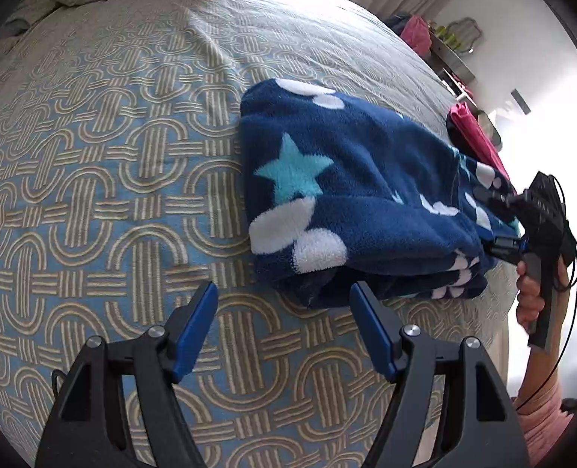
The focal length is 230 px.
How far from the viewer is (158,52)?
204 mm

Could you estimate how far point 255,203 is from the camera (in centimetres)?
15.3

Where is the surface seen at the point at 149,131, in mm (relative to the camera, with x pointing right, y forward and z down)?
(-129, 170, -94)

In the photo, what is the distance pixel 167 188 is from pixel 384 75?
508 mm

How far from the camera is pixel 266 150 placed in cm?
15.8

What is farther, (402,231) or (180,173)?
(180,173)

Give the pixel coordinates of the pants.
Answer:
(360, 200)

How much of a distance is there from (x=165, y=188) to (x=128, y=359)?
13.7 cm

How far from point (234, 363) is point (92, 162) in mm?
203

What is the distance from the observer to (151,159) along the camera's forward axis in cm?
16.4

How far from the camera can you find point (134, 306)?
0.416ft

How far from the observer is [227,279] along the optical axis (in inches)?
6.28

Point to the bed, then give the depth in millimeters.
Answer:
(105,170), 144 millimeters

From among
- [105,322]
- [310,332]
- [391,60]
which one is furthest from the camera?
[391,60]

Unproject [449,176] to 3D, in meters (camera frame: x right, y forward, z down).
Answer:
(0.196, 0.224, -0.068)

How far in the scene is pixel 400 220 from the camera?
143mm

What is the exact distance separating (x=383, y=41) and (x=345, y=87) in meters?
0.59

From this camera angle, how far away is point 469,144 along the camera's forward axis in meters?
0.39
